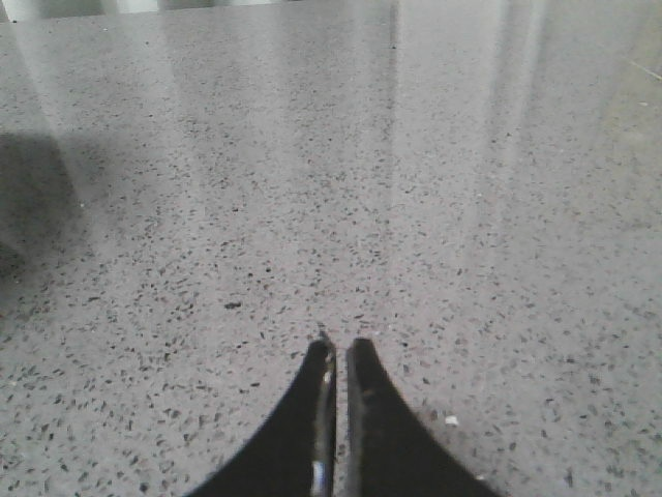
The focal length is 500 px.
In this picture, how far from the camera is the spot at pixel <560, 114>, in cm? Approx. 31.8cm
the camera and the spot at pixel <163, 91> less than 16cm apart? No
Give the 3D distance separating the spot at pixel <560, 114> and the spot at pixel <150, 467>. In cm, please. Approx. 29.6cm
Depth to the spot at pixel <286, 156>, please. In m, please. Approx. 0.286m
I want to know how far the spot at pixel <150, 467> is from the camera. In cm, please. Approx. 13.9cm
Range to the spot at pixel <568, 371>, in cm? Approx. 16.1cm
